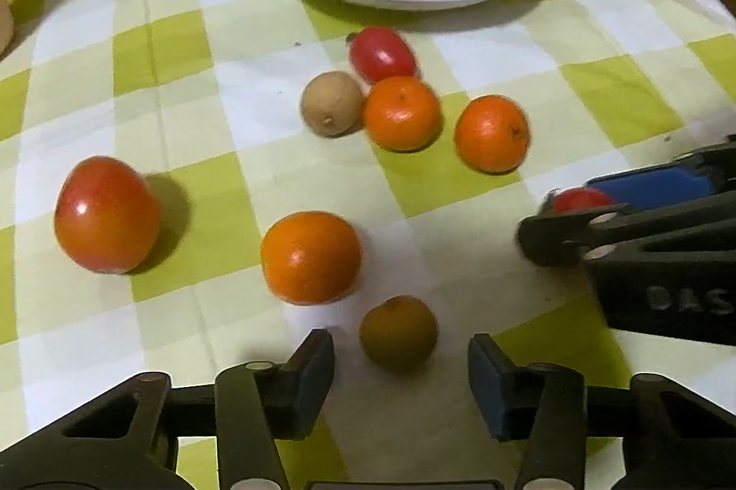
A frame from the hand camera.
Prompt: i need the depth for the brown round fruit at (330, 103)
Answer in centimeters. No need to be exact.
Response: 20

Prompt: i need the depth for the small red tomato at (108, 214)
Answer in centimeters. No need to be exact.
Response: 15

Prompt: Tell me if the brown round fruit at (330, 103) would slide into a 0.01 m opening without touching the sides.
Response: no

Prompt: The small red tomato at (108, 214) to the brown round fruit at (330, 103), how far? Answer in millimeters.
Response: 97

